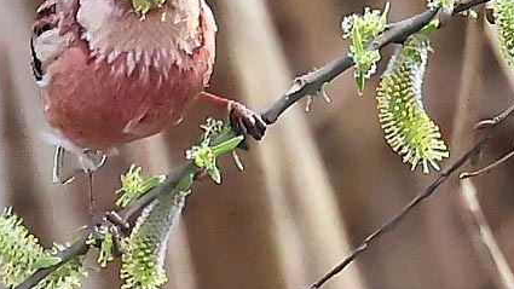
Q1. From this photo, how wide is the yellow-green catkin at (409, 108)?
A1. 1.2cm

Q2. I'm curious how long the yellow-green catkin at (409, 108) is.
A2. 3.3cm

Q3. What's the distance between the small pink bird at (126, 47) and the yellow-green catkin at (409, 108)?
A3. 12.3cm

